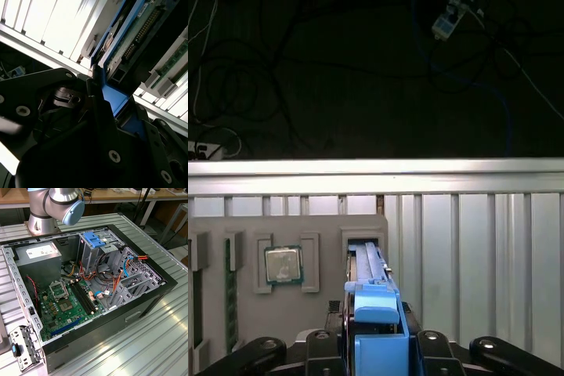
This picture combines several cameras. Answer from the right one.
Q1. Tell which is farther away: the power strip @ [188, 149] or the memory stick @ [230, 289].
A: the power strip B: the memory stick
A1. A

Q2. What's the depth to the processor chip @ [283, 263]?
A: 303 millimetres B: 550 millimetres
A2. A

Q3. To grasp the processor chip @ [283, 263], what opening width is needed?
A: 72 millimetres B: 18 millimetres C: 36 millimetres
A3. C

